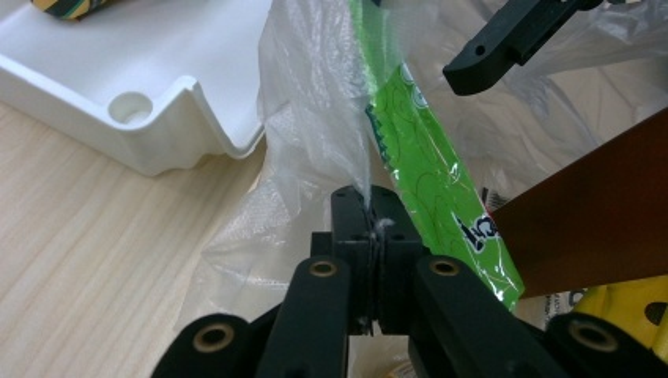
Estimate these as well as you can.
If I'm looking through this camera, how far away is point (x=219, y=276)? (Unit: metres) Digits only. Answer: 0.188
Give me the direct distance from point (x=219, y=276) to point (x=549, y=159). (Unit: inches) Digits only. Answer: 9.9
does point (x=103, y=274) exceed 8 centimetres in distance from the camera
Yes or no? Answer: yes
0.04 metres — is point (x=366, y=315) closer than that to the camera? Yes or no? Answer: no
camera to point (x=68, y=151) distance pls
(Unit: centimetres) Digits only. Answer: 20.1
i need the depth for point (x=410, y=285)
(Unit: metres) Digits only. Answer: 0.079
